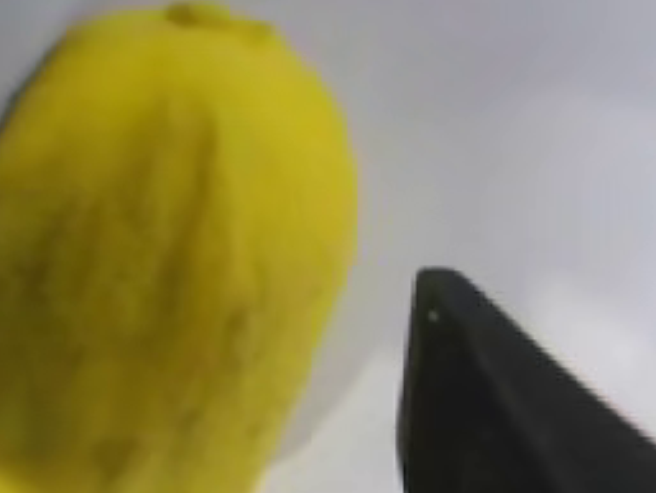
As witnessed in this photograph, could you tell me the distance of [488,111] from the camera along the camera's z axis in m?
0.161

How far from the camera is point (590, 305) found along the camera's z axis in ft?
0.517

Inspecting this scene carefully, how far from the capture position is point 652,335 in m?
0.157

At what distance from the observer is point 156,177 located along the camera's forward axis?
12.0 centimetres

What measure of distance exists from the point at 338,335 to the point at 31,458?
0.050 metres

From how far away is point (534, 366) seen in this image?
0.104m

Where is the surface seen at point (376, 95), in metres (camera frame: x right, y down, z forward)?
(0.006, -0.019, 0.162)

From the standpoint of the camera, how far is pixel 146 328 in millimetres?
119

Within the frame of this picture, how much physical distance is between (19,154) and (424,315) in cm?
4.5

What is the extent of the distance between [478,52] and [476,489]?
73mm

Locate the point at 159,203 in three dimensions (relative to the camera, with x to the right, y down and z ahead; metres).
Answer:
(-0.016, -0.004, 0.120)

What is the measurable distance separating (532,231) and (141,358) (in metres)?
0.059

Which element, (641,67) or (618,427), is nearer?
(618,427)

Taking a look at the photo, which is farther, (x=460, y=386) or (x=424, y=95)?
(x=424, y=95)

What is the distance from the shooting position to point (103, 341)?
120 millimetres

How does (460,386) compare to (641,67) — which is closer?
(460,386)

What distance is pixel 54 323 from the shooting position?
0.398ft

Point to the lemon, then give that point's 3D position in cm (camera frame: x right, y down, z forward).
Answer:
(141, 295), at (-1.8, 0.5, 12.0)
